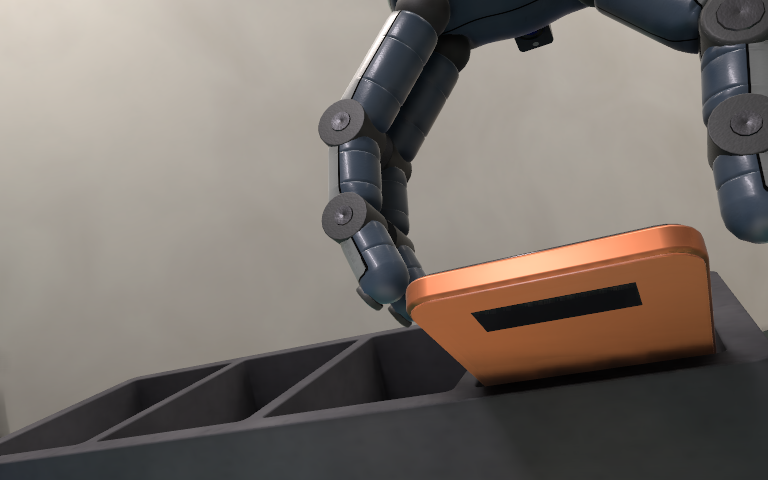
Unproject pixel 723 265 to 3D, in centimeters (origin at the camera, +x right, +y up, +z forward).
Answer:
(128.8, -9.7, 247.6)

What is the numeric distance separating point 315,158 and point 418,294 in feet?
6.100

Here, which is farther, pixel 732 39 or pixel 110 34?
pixel 110 34

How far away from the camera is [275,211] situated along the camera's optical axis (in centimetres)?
194.3

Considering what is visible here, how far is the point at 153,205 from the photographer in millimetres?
1835

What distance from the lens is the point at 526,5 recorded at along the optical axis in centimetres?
22.6

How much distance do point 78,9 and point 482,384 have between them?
1.922m

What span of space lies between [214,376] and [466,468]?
0.193 m

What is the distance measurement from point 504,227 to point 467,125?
36.1 cm

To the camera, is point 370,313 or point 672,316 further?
point 370,313

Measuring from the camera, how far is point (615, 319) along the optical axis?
169 millimetres

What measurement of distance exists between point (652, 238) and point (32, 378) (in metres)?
1.895

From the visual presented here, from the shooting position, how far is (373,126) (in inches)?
8.59

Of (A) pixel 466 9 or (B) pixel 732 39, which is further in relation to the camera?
(A) pixel 466 9

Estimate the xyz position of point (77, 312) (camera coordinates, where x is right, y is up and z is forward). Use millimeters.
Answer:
(-827, -196, 1760)

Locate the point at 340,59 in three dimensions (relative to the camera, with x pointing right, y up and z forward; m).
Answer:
(-0.135, 0.561, 2.029)

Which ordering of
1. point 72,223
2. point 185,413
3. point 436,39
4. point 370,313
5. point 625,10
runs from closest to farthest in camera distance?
1. point 625,10
2. point 436,39
3. point 185,413
4. point 72,223
5. point 370,313

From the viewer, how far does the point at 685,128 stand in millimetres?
2447

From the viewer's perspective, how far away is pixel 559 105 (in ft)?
7.466

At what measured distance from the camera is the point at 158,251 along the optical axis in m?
1.833

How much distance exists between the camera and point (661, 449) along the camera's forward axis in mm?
189

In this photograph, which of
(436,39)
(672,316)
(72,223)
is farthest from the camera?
(72,223)

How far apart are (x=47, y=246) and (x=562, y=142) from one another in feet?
5.411
